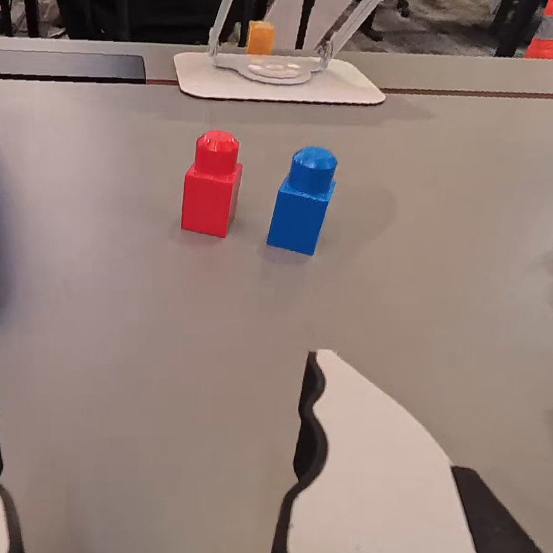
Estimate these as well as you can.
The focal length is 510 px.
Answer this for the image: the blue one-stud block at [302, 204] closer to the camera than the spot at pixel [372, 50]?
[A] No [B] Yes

B

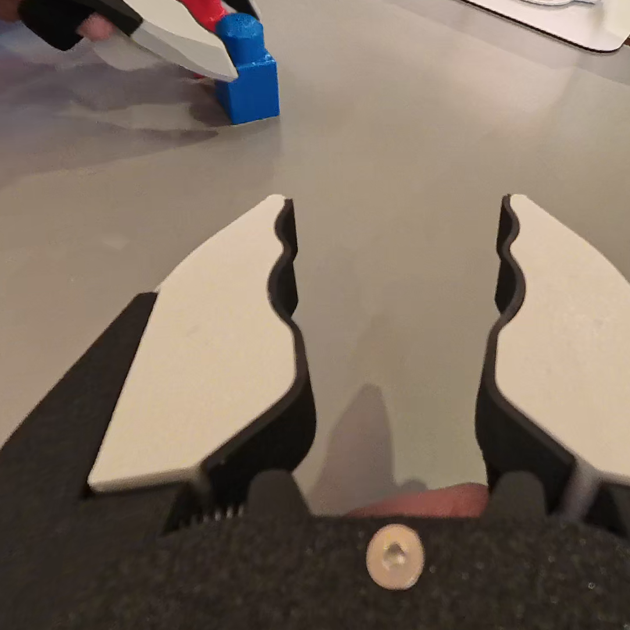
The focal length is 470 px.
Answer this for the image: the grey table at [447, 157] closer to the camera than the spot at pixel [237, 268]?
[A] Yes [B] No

B

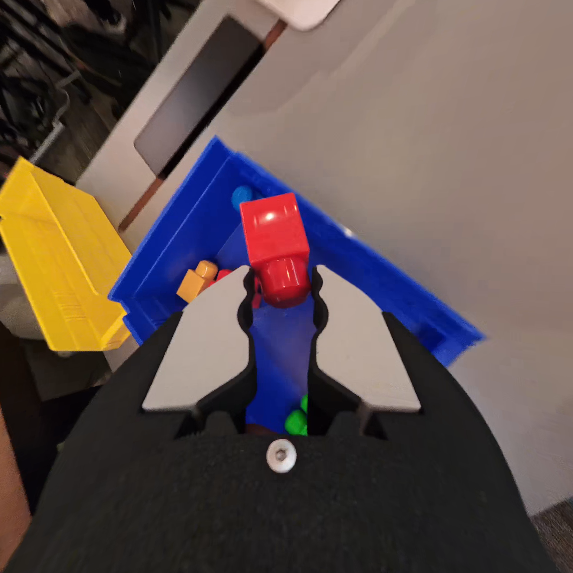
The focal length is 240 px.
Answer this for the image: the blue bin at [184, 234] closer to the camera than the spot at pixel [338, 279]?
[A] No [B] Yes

A

